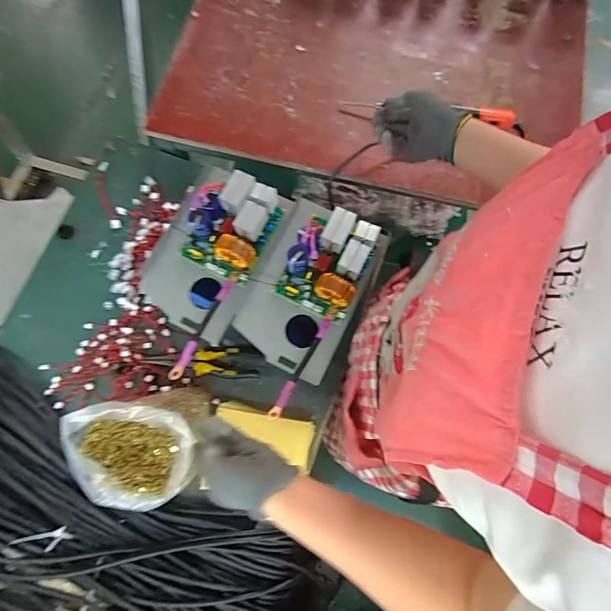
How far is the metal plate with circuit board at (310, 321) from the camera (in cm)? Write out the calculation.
Edges: (374, 225), (272, 416)
Real size across the view ~ 33.8 cm
Size in pixels = sqrt((374 - 272)**2 + (416 - 225)**2) = 217 px
Focal length ~ 380 px
Depth = focal length * real size / size in pixels = 380 * 33.8 / 217 = 59.2 cm
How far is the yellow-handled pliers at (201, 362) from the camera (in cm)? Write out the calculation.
Edges: (144, 358), (261, 358)
Real size across the view ~ 20.5 cm
Size in pixels = 261 - 144 = 117 px
Depth = focal length * real size / size in pixels = 380 * 20.5 / 117 = 66.6 cm
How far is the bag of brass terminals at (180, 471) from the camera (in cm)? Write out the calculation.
Edges: (62, 416), (207, 415)
Real size across the view ~ 21.2 cm
Size in pixels = sqrt((207 - 62)**2 + (416 - 415)**2) = 145 px
Depth = focal length * real size / size in pixels = 380 * 21.2 / 145 = 55.6 cm
